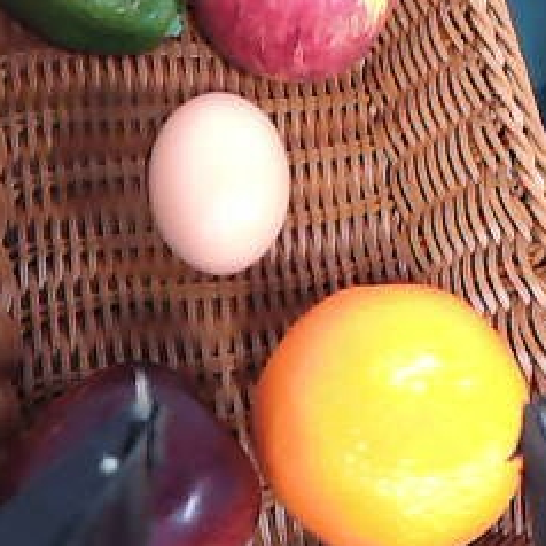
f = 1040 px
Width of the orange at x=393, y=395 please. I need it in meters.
Best guess: 0.075 meters.
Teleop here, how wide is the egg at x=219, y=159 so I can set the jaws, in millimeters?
Looks like 42 millimeters.
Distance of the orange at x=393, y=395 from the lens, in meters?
0.272 meters.
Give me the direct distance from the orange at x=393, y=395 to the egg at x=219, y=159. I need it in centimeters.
Best guess: 8.9 centimeters.
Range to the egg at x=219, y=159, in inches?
Its depth is about 12.2 inches.
